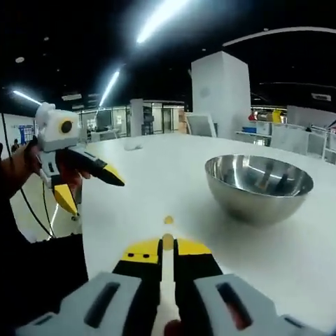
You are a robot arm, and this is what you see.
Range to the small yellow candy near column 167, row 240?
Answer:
11.2 cm
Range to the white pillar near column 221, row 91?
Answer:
266.3 cm
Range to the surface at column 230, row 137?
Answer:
285.3 cm
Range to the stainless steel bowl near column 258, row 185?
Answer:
24.9 cm
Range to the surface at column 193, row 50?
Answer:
264.4 cm
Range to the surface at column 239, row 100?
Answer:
280.3 cm
